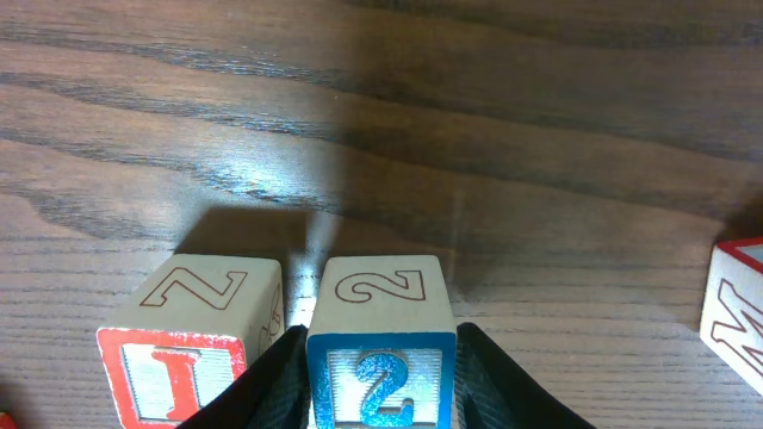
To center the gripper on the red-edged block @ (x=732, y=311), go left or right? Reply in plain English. Horizontally, the red-edged block @ (x=732, y=311) is offset from the gripper to the right.
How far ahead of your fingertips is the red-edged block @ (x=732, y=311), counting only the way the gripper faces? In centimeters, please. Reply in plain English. Only counting the approach direction, the red-edged block @ (x=732, y=311) is forward of the fingertip plane by 0.5 centimeters.
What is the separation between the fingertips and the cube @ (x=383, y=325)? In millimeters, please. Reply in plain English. Distance from the claw tips to the cube @ (x=383, y=325) is estimated at 21 millimeters.
